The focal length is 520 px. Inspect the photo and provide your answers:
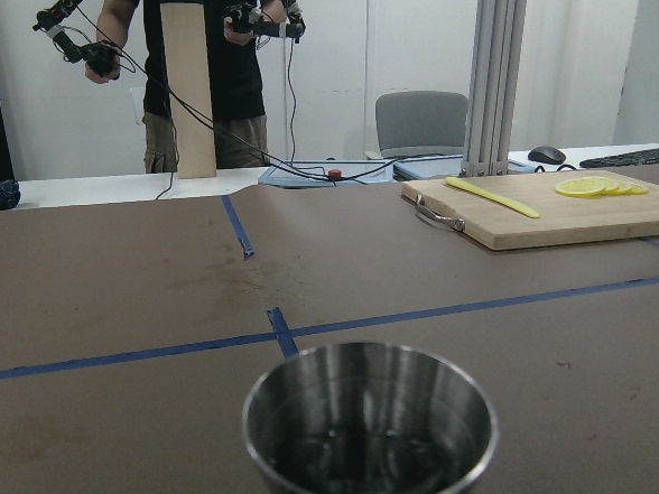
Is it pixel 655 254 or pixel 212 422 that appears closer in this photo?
pixel 212 422

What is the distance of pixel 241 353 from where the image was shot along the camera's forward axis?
1.109ft

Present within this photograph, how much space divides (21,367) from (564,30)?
288.0 cm

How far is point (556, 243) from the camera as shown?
20.62 inches

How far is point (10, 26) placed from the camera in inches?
83.82

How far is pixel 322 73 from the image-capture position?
2600 millimetres

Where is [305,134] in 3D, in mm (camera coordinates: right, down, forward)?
(-124, -576, 2683)

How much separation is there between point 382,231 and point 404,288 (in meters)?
0.15

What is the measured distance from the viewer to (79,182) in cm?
127.4

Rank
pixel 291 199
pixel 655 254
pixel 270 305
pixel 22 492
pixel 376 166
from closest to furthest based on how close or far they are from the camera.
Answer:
1. pixel 22 492
2. pixel 270 305
3. pixel 655 254
4. pixel 291 199
5. pixel 376 166

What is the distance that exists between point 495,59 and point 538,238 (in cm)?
33.7

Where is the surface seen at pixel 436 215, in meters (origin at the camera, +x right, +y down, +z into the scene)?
(0.120, -0.035, 0.585)

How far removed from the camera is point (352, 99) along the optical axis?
2696 mm

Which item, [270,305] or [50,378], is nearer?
[50,378]

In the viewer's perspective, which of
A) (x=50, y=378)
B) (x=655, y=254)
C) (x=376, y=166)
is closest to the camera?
(x=50, y=378)

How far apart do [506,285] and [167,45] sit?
103.1cm

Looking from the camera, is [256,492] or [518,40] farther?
[518,40]

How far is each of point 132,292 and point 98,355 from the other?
0.317 ft

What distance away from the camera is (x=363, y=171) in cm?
120.7

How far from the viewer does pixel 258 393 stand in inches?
8.47

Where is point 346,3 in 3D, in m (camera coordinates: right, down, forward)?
(0.083, -1.170, 2.524)

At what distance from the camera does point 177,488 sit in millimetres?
231

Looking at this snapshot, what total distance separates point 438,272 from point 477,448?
27.3 cm
